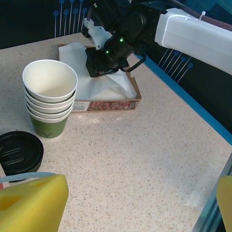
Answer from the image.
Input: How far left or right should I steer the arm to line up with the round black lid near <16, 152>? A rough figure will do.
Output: The off-center distance of the round black lid near <16, 152> from the gripper centerline is 244 mm to the left.
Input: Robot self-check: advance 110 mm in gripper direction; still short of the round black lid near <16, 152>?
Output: yes
